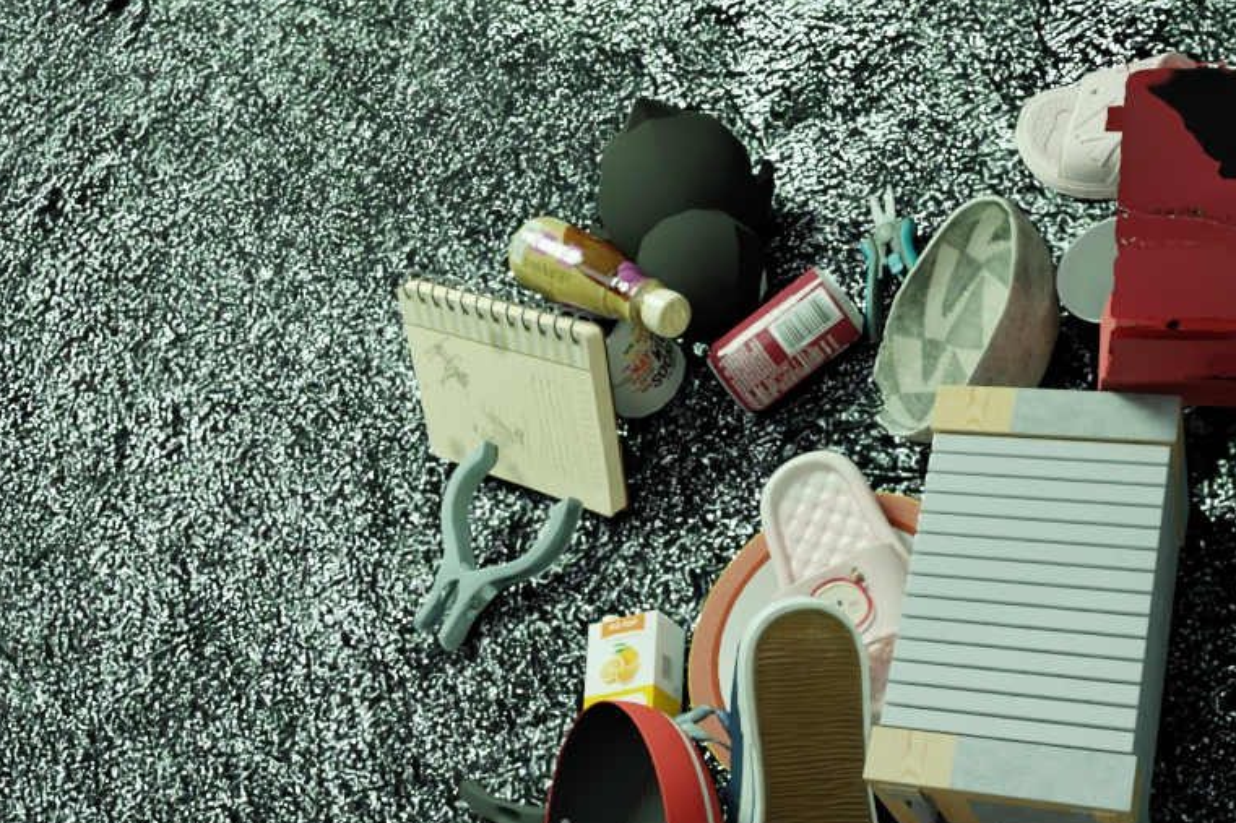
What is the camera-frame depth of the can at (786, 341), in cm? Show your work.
Opposite edges: (723, 386), (847, 291)
True size across the line of sight ≈ 11.9 cm
Size in pixels = √((847 - 723)² + (386 - 291)²) = 156 px
Focal length ≈ 1490 px
Distance from the camera = focal length · true size / size in pixels = 1490 · 11.9 / 156 = 113.7 cm
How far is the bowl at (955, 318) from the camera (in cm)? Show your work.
Opposite edges: (1010, 200), (909, 441)
True size across the line of sight ≈ 18.1 cm
Size in pixels = √((1010 - 909)² + (441 - 200)²) = 261 px
Distance from the camera = focal length · true size / size in pixels = 1490 · 18.1 / 261 = 103.3 cm
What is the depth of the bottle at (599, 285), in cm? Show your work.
Opposite edges: (510, 238), (689, 321)
True size across the line of sight ≈ 14.9 cm
Size in pixels = √((689 - 510)² + (321 - 238)²) = 197 px
Distance from the camera = focal length · true size / size in pixels = 1490 · 14.9 / 197 = 112.7 cm
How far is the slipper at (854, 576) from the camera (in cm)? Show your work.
Opposite edges: (763, 487), (889, 671)
True size across the line of sight ≈ 15.0 cm
Size in pixels = √((889 - 763)² + (671 - 487)²) = 223 px
Distance from the camera = focal length · true size / size in pixels = 1490 · 15.0 / 223 = 100.2 cm
